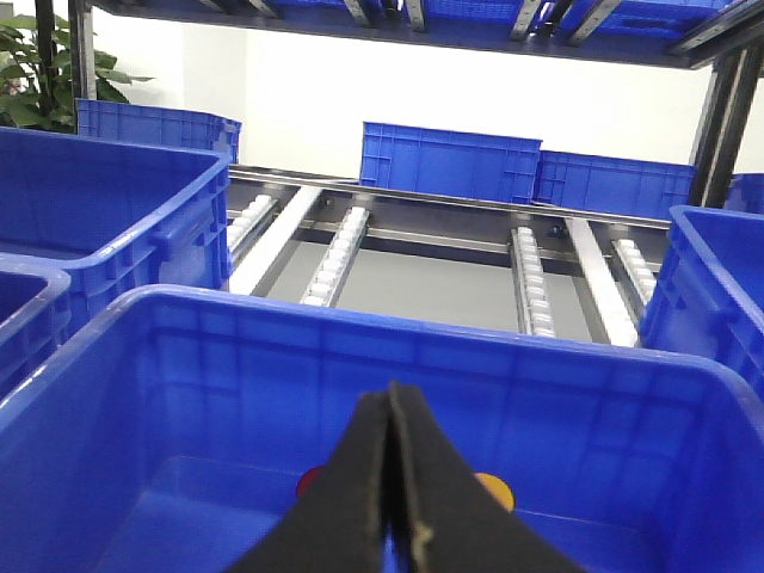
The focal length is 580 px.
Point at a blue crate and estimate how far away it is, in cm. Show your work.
Location: (473, 166)
Edge pixels: (364, 154), (535, 172)
Span in pixels = sqrt((535 - 364)^2 + (172 - 154)^2) = 172 px
True span ≈ 37.7 cm
Depth = focal length * true span / span in pixels = 580 * 37.7 / 172 = 127.1 cm
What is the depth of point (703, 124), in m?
1.575
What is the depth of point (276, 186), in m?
1.016
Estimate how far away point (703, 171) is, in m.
1.572
